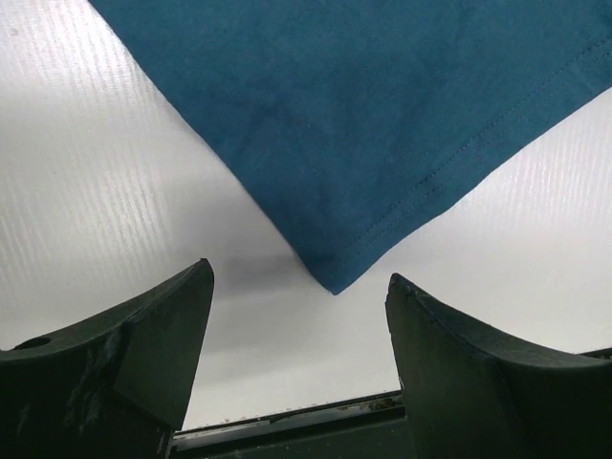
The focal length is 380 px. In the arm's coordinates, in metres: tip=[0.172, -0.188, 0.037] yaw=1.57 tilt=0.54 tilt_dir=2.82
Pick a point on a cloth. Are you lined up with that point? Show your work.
Cloth: at (358, 114)
Where the gripper would land: (284, 254)
Error right in the image: about 0.032 m
Error up in the image: about 0.062 m
Image right, in the arm's axes = (cos(yaw), sin(yaw)) = (cos(1.57), sin(1.57)) = (0.001, 1.000)
Image up, in the arm's axes = (-sin(yaw), cos(yaw)) = (-1.000, 0.001)
Move = error right * image right + error up * image up = 0.032 * (0.001, 1.000) + 0.062 * (-1.000, 0.001) = (-0.062, 0.032) m
New position = tip + move = (0.172, -0.188) + (-0.062, 0.032) = (0.110, -0.156) m
Distance to move = sqrt((-0.062)^2 + 0.032^2) = 0.070 m
Lined up (within 0.02 m)? 0.070 >= 0.02, so no
